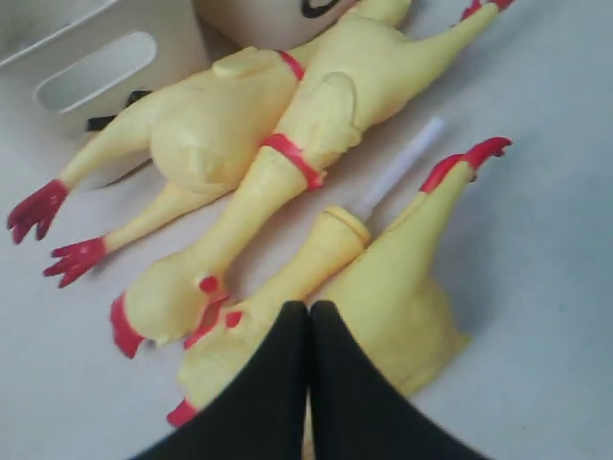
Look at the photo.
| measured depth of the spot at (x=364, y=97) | 30.6 cm |
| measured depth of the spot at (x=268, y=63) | 35.7 cm |
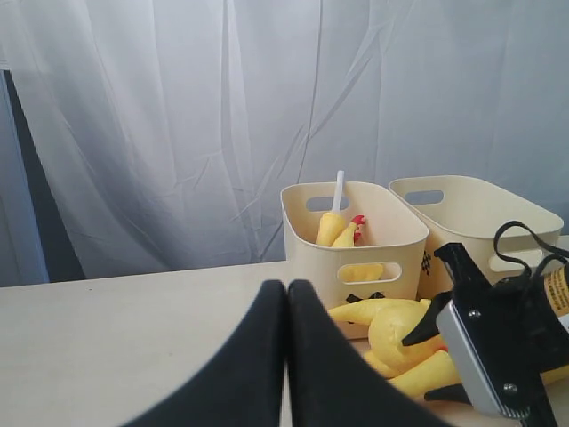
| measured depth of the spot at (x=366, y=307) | 53.6 cm |
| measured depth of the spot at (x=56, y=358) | 55.7 cm |
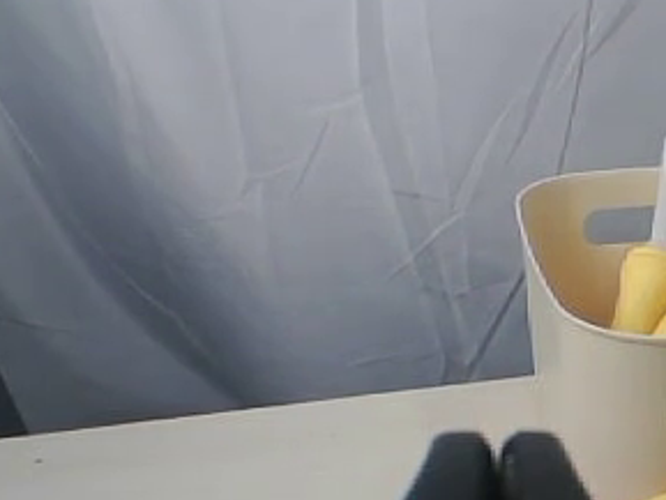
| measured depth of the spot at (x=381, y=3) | 82.4 cm |
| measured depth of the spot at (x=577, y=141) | 86.4 cm |
